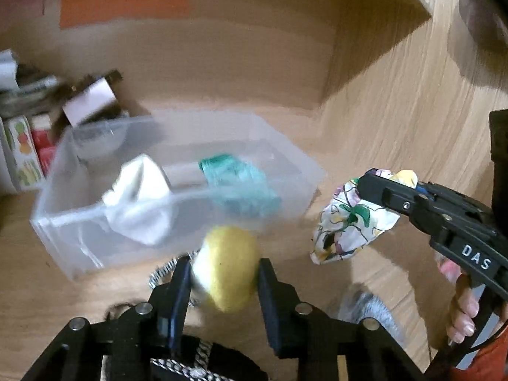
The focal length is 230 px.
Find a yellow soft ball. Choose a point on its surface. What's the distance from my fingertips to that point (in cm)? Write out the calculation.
Where the fingertips would meet: pixel (223, 267), depth ≈ 13.1 cm
Yellow soft ball: pixel (227, 260), depth ≈ 10.7 cm
Ahead = object depth − fingertip depth = 10.7 − 13.1 = -2.4 cm
Right of the fingertips ≈ 0.2 cm
Down from the fingertips ≈ -1.0 cm
Distance = √(ahead² + right² + down²) = √((-2.4)² + 0.2² + (-1.0)²) = 2.6 cm
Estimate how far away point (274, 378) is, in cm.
13.0
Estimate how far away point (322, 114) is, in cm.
45.7
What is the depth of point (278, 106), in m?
0.434
